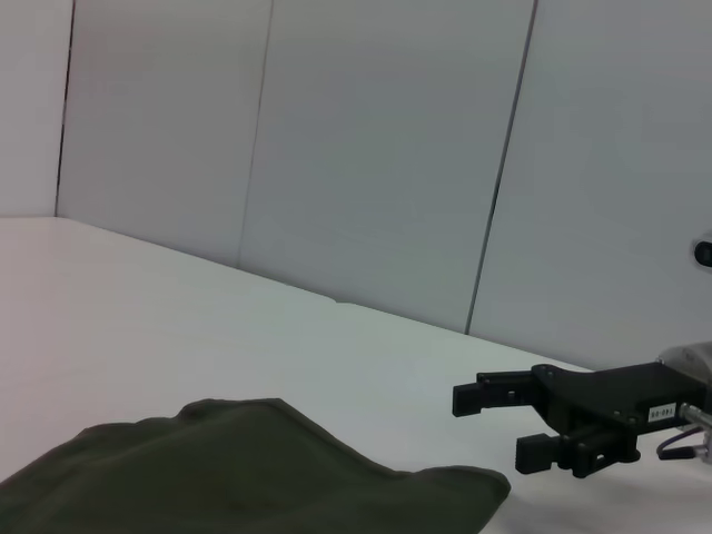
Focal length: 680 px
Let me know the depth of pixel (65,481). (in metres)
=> 0.402 m
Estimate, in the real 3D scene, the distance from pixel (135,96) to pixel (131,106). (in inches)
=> 0.7 in
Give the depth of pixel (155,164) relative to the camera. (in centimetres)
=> 112.3 cm
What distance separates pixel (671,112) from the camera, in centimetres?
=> 77.4 cm
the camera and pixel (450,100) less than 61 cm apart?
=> nope
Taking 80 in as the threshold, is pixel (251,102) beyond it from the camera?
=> nope
